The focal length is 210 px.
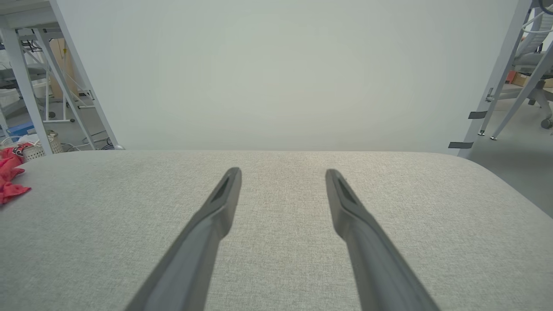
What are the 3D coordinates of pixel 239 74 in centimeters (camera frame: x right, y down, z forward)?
(-10.2, -22.5, 60.2)

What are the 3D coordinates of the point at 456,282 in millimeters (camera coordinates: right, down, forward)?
(180, 128, 202)

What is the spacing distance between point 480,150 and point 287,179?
1.532 m

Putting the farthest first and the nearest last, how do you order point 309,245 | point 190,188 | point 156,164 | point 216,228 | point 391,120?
point 391,120
point 156,164
point 190,188
point 309,245
point 216,228

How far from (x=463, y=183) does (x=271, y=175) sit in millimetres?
320

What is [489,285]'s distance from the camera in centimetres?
19.8

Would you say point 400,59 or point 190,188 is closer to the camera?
point 190,188

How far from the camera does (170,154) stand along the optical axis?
0.472 meters

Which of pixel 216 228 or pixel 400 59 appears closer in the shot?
pixel 216 228

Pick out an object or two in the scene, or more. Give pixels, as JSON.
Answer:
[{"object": "garment", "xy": [8, 185]}]

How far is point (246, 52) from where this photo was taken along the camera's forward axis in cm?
56.9

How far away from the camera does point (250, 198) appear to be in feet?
1.041

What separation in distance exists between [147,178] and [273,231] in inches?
10.29

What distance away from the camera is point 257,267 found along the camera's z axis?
8.79 inches

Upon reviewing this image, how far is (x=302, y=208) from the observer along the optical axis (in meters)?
0.294

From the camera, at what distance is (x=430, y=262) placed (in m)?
0.221

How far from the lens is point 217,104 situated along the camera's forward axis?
66.0 cm

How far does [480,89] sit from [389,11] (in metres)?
0.320
